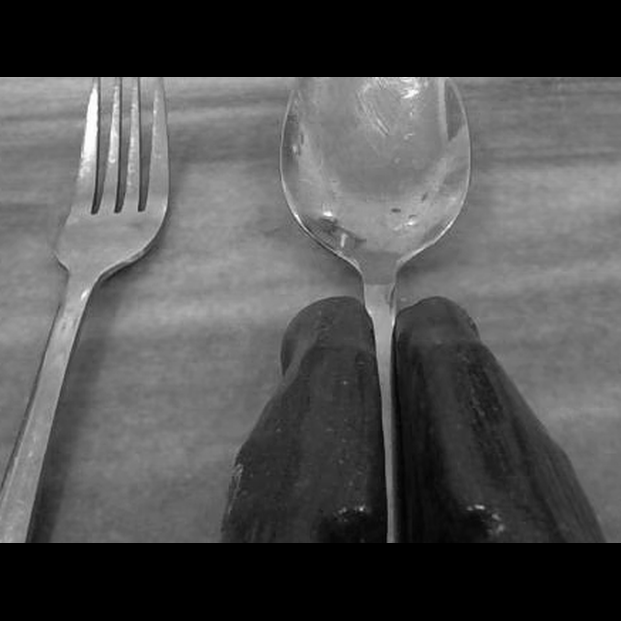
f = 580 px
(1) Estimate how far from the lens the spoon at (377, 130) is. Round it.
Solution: Approximately 0.12m.
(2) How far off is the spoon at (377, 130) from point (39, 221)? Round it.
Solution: Approximately 0.08m.
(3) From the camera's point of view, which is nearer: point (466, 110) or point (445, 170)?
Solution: Point (445, 170).
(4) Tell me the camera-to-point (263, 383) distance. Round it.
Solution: Approximately 0.11m.
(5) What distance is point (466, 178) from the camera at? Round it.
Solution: Approximately 0.12m.
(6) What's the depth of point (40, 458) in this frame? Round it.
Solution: Approximately 0.10m.
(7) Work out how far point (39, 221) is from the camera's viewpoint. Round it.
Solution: Approximately 0.14m.
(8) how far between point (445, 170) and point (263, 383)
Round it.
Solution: Approximately 0.06m.
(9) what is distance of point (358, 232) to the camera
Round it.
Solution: Approximately 0.12m.
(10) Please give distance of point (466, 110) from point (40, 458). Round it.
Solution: Approximately 0.13m.
